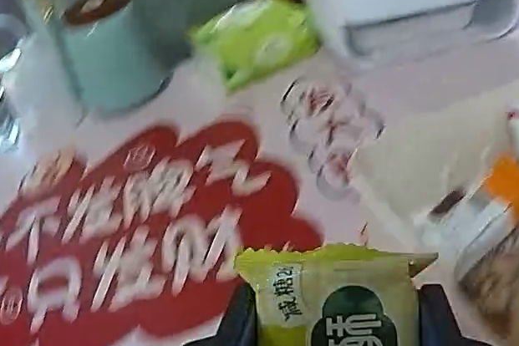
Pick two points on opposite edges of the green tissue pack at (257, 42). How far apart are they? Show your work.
Real span ≈ 9.8 cm
Edge pixels: (239, 3), (272, 75)
Apparent span = √((272 − 239)² + (75 − 3)²) = 79 px
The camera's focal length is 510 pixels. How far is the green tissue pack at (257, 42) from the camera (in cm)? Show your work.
Distance from the camera = focal length × real span ÷ apparent span = 510 × 9.8 ÷ 79 = 63.3 cm
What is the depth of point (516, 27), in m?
0.636
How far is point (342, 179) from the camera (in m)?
0.462
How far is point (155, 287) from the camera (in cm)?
39.6
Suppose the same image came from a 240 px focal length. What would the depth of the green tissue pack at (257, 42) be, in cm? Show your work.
Distance from the camera = focal length × real span ÷ apparent span = 240 × 9.8 ÷ 79 = 29.8 cm
